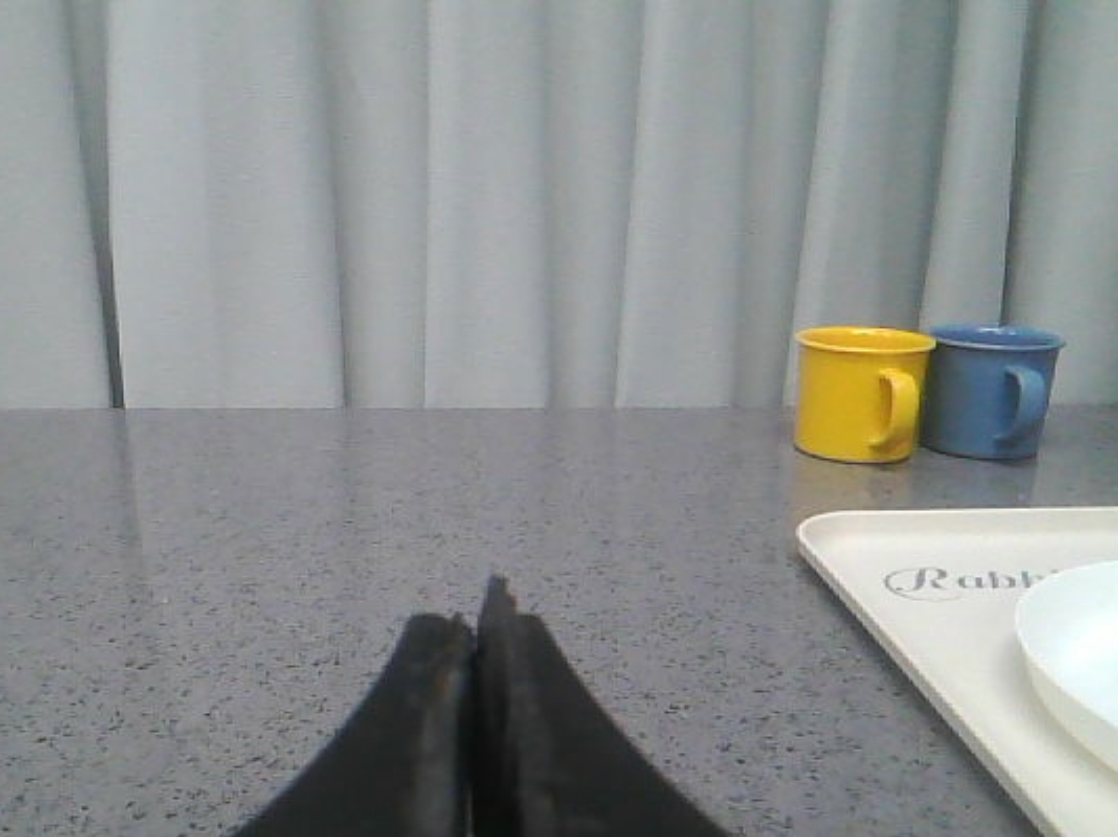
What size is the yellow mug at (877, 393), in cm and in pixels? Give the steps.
Real span ≈ 6.8 cm
Opposite edges: (799, 392), (920, 395)
Span in the image = √((920 − 799)² + (395 − 392)²) = 121 px
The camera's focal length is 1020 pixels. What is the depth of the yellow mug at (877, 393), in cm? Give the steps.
Depth = focal length × real span ÷ span in the image = 1020 × 6.8 ÷ 121 = 57.3 cm
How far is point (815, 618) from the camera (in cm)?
39.2
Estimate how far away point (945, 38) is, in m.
0.669
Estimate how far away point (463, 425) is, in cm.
67.6
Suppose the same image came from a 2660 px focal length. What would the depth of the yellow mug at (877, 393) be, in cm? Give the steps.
Depth = focal length × real span ÷ span in the image = 2660 × 6.8 ÷ 121 = 149.5 cm
